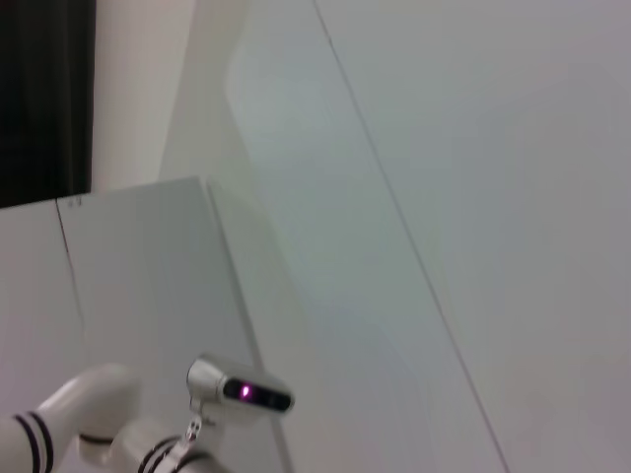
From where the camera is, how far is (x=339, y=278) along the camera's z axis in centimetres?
90.0

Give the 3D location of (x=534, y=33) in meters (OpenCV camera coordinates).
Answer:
(0.182, -0.176, 0.517)

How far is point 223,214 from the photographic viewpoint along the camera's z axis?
139.7 centimetres

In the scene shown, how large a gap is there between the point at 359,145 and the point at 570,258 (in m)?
0.345

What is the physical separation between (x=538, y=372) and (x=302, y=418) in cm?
64.0

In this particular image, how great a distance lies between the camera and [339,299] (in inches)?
35.89

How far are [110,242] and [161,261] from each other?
12.8 cm

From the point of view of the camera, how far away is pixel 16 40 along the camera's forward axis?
2.997 m

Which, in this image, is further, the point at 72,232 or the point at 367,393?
the point at 72,232

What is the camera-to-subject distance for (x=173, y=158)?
5.567 ft

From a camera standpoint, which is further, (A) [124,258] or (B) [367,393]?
(A) [124,258]

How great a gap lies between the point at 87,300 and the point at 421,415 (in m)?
0.901

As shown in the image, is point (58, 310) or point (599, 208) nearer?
point (599, 208)

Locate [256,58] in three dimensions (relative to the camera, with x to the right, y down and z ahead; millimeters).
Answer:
(-114, -316, 1049)

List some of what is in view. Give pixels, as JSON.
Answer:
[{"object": "pink light", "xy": [245, 391]}]

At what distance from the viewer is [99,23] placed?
2.406 metres

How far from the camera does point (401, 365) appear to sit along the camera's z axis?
78.6 centimetres

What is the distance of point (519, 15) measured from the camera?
0.528m
